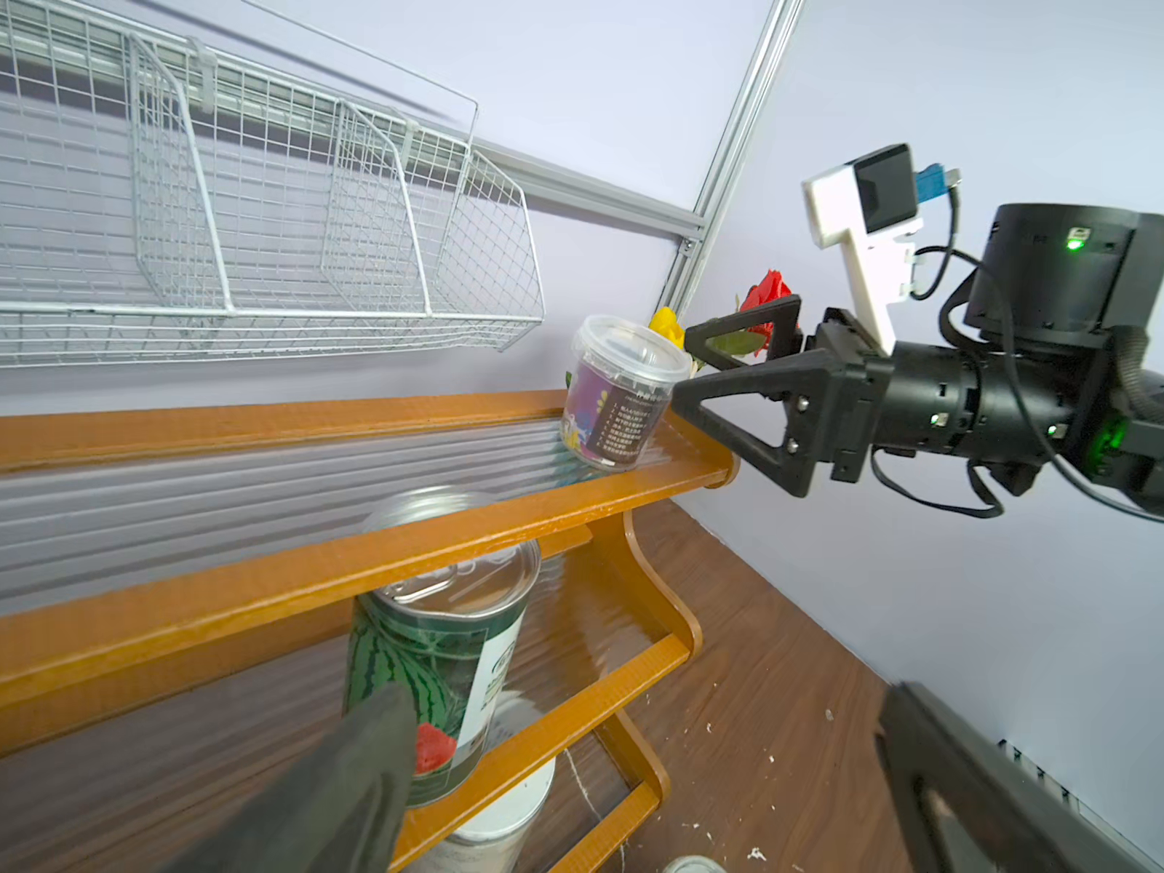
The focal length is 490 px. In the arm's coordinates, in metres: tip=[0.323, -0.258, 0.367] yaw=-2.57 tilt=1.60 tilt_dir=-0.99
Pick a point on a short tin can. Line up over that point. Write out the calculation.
Short tin can: pixel (435, 628)
Going straight down, the gripper lands: below the image
Error right in the image ~ -0.054 m
Error up in the image ~ 0.074 m
Image right, in the arm's axes = (cos(yaw), sin(yaw)) = (cos(-2.57), sin(-2.57)) = (-0.841, -0.541)
Image up, in the arm's axes = (-sin(yaw), cos(yaw)) = (0.541, -0.841)
Move = error right * image right + error up * image up = -0.054 * (-0.841, -0.541) + 0.074 * (0.541, -0.841) = (0.085, -0.033) m
New position = tip + move = (0.323, -0.258) + (0.085, -0.033) = (0.408, -0.291) m
Distance to move = sqrt(0.085**2 + (-0.033)**2) = 0.091 m
Already lined up (within 0.02 m)? 0.091 >= 0.02, so no
